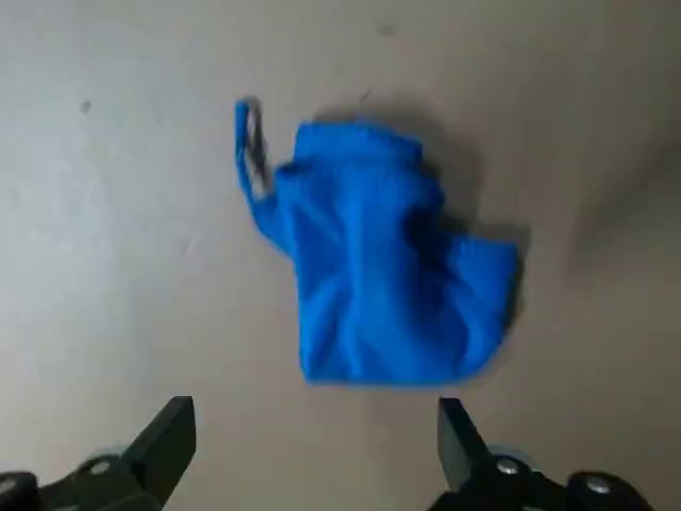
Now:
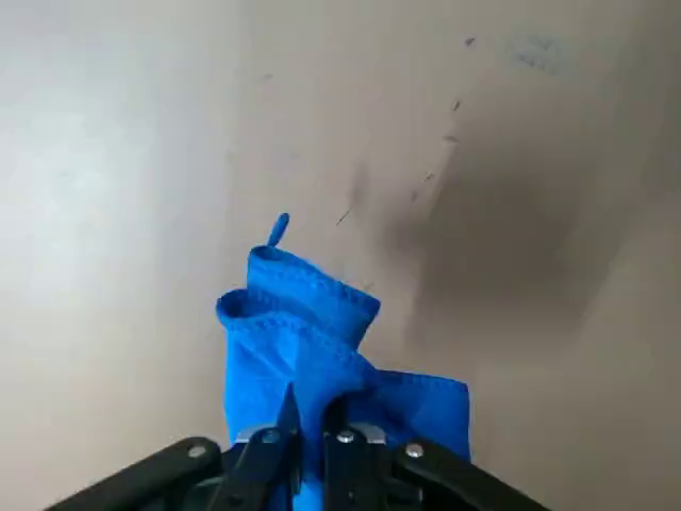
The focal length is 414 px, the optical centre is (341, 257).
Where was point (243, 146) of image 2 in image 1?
[95, 91]
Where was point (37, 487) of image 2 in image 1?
out of view
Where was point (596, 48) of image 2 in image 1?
out of view
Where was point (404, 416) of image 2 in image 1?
moved
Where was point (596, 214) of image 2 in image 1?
[633, 122]
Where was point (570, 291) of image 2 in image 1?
[603, 245]
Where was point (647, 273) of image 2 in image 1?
out of view
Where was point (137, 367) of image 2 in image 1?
[56, 393]
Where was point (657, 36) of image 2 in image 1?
out of view
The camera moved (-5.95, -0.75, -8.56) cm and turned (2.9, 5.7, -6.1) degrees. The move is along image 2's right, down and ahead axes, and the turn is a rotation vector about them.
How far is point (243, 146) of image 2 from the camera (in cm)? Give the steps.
In image 1: (95, 91)
Lens distortion: small
Corrected for the turn = (95, 91) rotated by (-2.9, -5.7, 6.1) degrees = (61, 77)
Parallax in x = 61 - 243 = -182 px
Pixels from centre = 61 - 341 = -280 px
Depth = (focal length · move right - pixels from centre · move ahead) / parallax = (414 · (-5.95) - (-280) · (-8.56)) / (-182) = (-2463.3 - 2396.8) / (-182) = -4860.1 / (-182) = 26.7 cm
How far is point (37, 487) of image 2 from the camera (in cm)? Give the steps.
In image 1: out of view, so can't triangulate
Depth ≈ 38.5 cm
